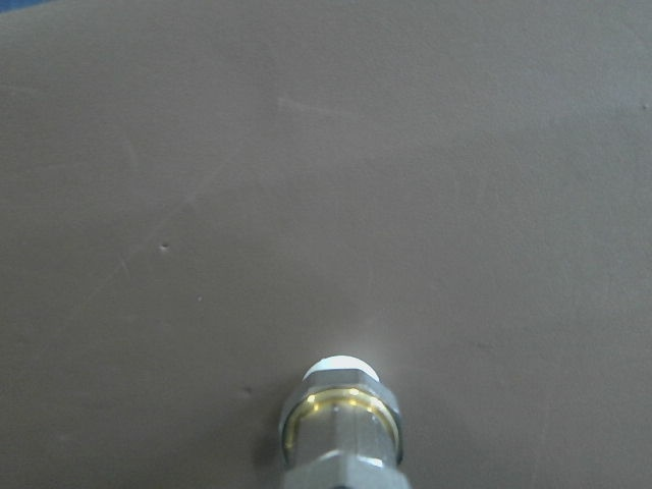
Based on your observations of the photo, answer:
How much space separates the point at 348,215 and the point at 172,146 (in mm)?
69

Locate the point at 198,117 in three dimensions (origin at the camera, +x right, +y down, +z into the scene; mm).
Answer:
(-46, -47, 171)

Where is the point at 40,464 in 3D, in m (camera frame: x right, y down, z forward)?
(-0.119, 0.090, 0.195)

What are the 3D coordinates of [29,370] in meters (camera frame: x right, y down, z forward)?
(-0.119, 0.049, 0.188)

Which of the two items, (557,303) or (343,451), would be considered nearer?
(343,451)

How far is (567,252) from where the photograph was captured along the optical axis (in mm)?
176

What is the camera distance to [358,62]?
0.167 meters

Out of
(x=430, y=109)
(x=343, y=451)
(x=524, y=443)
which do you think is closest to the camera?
(x=343, y=451)

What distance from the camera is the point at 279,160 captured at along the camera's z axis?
0.173 metres

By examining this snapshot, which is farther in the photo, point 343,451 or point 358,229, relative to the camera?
point 358,229

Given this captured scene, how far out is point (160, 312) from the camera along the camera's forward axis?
0.183m

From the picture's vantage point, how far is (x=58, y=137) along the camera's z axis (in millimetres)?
173

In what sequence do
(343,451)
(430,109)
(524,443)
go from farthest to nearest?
(524,443) > (430,109) > (343,451)

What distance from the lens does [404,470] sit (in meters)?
0.192

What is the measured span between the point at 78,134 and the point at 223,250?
67 mm

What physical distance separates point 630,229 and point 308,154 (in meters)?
0.122

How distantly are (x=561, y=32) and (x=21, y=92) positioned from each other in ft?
0.632

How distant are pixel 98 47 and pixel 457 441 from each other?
0.201m

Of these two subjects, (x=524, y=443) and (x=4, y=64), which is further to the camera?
(x=524, y=443)

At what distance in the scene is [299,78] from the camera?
0.168 meters

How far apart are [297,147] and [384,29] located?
51 millimetres

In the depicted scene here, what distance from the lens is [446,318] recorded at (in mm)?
181

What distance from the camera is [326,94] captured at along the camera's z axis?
169mm
